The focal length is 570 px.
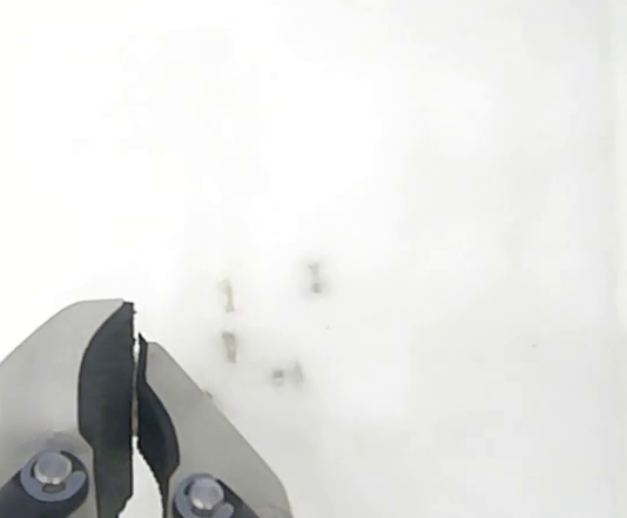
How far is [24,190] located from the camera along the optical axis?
0.159 meters

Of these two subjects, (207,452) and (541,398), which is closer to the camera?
(207,452)

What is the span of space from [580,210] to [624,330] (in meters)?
0.036

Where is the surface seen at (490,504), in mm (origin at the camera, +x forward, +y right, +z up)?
(180, 54, -74)

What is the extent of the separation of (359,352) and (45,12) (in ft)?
0.439

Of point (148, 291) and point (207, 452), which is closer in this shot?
point (207, 452)

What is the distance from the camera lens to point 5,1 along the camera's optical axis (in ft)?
0.509

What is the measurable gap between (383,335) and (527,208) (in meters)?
0.050

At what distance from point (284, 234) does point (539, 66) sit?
76 mm

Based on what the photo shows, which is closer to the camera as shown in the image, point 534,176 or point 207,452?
point 207,452

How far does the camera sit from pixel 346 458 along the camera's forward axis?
0.175 metres

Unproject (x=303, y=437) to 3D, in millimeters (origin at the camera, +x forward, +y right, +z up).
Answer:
(173, -2, -54)

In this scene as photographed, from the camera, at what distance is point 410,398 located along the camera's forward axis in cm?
17.5

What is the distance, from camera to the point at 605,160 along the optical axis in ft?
0.574

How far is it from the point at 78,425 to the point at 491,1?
5.82 inches

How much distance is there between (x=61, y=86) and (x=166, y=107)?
0.103ft

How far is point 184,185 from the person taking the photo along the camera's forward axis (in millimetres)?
164

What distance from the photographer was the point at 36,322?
161 millimetres

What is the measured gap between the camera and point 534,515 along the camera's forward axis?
0.181m

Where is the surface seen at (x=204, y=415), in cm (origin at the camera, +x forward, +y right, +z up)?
(10.7, -2.0, -3.0)

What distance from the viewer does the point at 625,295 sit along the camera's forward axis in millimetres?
178
